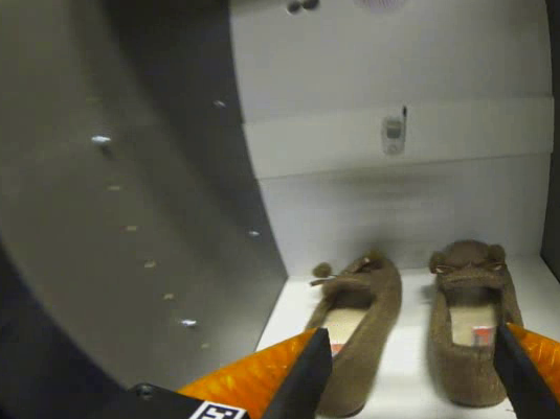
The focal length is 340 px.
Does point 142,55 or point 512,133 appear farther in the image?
point 512,133

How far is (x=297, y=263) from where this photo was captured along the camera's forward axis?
0.474 m

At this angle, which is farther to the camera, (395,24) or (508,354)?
(395,24)

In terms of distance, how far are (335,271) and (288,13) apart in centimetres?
37.2

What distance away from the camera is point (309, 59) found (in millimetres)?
332

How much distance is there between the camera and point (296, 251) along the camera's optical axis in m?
0.463

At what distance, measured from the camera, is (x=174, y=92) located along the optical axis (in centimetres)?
27.8

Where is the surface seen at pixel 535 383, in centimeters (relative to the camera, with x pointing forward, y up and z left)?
(7.2, -6.6, -7.1)

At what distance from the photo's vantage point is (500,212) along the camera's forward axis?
0.335 meters

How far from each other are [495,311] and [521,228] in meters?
0.140

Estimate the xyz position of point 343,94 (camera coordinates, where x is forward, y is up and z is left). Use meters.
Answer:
(0.337, 0.138, -0.060)

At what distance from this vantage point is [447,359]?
0.656 feet

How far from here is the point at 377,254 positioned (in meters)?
0.402

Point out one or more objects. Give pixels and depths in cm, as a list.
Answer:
- cabinet (153, 205): 25.4 cm
- white shelf (404, 409): 21.9 cm
- back wall (394, 69): 30.6 cm
- small fitting (393, 134): 33.9 cm

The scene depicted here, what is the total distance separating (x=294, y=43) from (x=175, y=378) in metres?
0.371

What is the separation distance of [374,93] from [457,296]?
260 millimetres

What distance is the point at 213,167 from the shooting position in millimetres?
338
